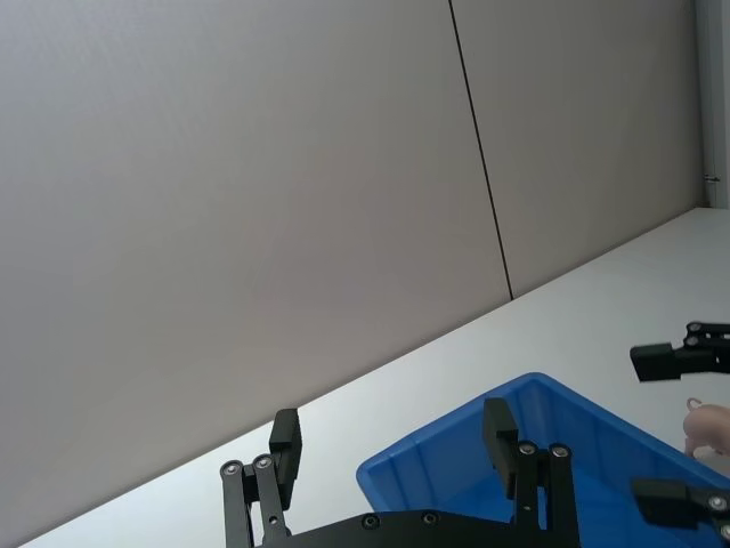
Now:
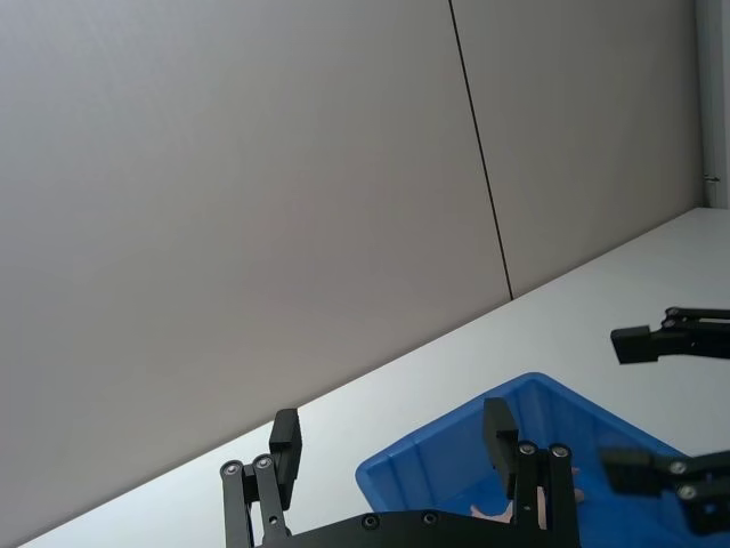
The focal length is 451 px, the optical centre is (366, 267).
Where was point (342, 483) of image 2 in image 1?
[342, 483]
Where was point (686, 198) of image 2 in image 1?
[686, 198]
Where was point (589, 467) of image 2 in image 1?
[589, 467]
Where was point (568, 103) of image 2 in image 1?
[568, 103]
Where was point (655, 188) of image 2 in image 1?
[655, 189]
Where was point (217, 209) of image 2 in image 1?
[217, 209]
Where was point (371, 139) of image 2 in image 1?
[371, 139]
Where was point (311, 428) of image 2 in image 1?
[311, 428]
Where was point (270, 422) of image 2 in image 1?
[270, 423]
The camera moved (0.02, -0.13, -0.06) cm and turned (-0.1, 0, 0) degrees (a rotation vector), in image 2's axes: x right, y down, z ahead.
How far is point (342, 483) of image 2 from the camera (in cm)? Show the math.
Same point in image 1: (342, 483)
Lens distortion: small
With the camera's turn undone = (342, 483) rotated by (0.1, 0, 0) degrees = (342, 482)
Shift in y = 482 - 483 = -1 px, too small to triangulate
Depth by eye: about 42.6 cm
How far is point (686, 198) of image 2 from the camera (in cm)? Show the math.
Same point in image 1: (686, 198)
Lens distortion: small
With the camera's turn undone = (686, 198) rotated by (0.1, 0, 0) degrees = (686, 197)
Shift in y = 197 - 198 = -1 px, too small to triangulate
Depth by eye: about 77.8 cm
